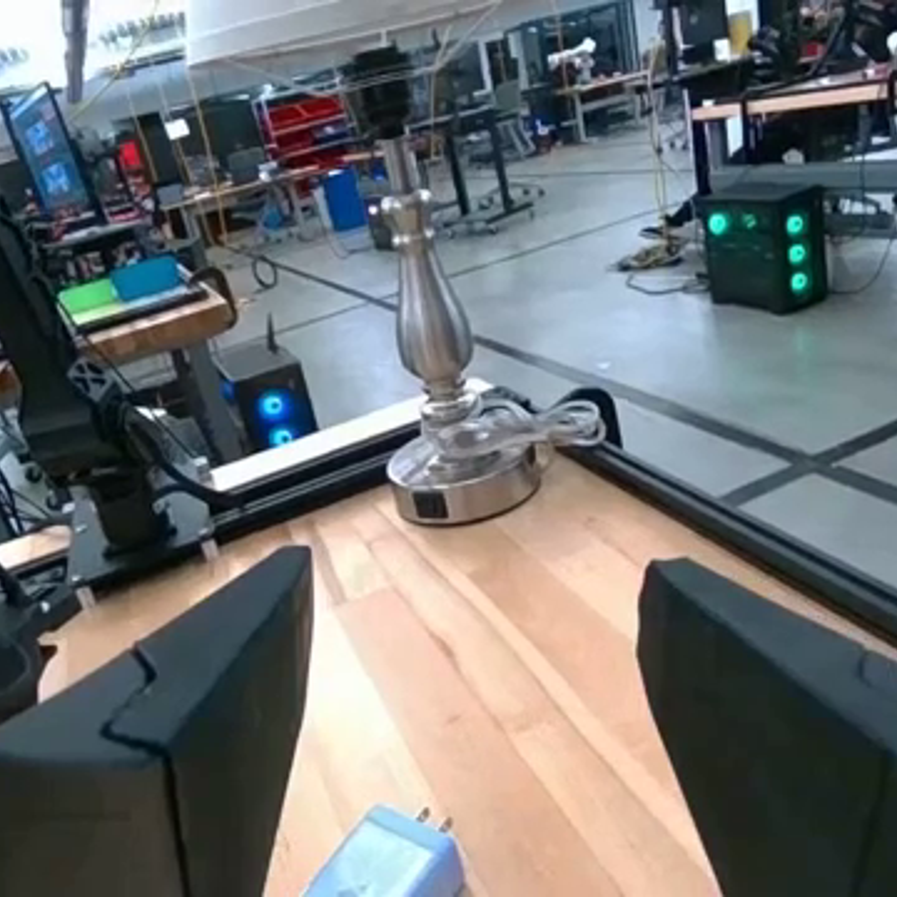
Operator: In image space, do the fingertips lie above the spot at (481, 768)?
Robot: yes
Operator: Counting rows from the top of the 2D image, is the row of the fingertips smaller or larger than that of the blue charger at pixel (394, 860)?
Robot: smaller
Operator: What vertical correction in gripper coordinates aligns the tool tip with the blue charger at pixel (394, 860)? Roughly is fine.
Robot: 9 inches down
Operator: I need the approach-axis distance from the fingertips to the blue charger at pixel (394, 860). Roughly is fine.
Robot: 6 inches
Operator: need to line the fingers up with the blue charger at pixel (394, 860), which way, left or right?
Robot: left
